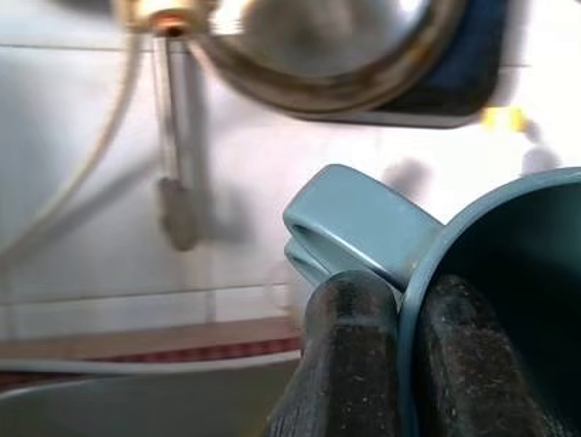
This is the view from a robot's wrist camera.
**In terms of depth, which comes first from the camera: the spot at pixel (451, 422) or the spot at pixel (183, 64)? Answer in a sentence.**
The spot at pixel (451, 422) is in front.

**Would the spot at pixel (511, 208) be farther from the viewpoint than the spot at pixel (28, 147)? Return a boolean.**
false

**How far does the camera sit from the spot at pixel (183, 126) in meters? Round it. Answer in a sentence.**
The spot at pixel (183, 126) sits about 0.57 meters away.

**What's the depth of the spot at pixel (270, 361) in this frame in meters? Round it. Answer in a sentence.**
It's about 0.54 meters away.

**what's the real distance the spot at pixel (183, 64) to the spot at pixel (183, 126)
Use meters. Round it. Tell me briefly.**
Around 0.06 meters, point to point.

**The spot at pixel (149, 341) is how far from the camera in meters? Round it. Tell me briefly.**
Estimated at 0.57 meters.

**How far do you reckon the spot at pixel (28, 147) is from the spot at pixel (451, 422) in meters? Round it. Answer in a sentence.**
It comes to 0.56 meters.

